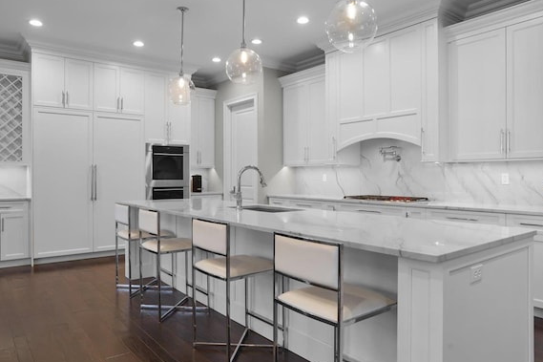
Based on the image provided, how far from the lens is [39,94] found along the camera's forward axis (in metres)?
5.14

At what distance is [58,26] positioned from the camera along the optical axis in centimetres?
469

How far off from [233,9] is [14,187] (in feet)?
13.4

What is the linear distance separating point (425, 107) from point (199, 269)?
291 cm

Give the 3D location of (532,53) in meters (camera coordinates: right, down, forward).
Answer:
(2.32, -1.14, 3.52)

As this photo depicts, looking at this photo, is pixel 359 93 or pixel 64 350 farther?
pixel 359 93

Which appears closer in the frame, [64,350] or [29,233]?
[64,350]

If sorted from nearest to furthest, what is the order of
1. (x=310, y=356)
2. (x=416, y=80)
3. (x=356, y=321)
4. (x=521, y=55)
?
(x=356, y=321) → (x=310, y=356) → (x=521, y=55) → (x=416, y=80)

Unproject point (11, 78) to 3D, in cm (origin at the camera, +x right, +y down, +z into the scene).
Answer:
(-353, -139, 531)

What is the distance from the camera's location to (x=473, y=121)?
3.94 meters

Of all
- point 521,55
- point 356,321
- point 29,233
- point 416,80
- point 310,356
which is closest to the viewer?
point 356,321

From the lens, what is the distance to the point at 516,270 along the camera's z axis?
204 centimetres

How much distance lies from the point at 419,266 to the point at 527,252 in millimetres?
892

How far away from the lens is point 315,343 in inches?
98.2

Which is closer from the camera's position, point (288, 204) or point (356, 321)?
point (356, 321)

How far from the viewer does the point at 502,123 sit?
12.2ft

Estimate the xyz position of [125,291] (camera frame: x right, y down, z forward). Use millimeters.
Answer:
(-1497, 1134, 4052)

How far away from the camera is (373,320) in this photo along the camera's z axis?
2.17m

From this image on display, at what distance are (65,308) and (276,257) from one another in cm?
245

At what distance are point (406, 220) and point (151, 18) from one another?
3.66m

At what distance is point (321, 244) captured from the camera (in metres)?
1.85

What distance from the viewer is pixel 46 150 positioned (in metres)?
5.20

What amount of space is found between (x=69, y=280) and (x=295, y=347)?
3.06 metres
